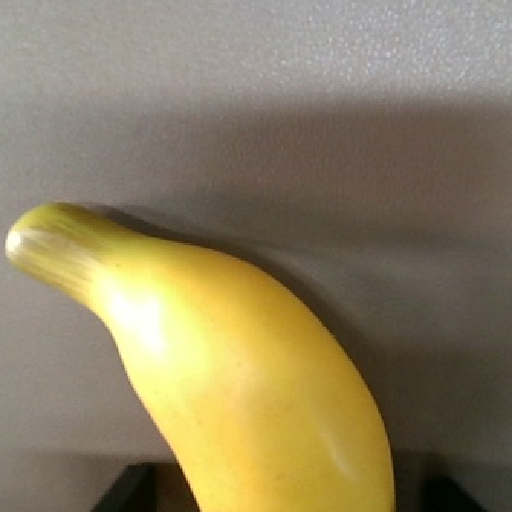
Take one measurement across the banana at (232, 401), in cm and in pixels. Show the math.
Real span ≈ 3.6 cm
Opposite edges: (167, 441), (334, 339)
Span in the image = √((334 - 167)² + (441 - 339)²) = 196 px
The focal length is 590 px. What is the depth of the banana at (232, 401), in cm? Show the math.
Depth = focal length × real span / span in the image = 590 × 3.6 / 196 = 10.8 cm
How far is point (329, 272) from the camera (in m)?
0.13
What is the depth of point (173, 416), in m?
0.11
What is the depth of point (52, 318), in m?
0.14
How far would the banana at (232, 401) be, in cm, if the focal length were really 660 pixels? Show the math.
Depth = focal length × real span / span in the image = 660 × 3.6 / 196 = 12.1 cm
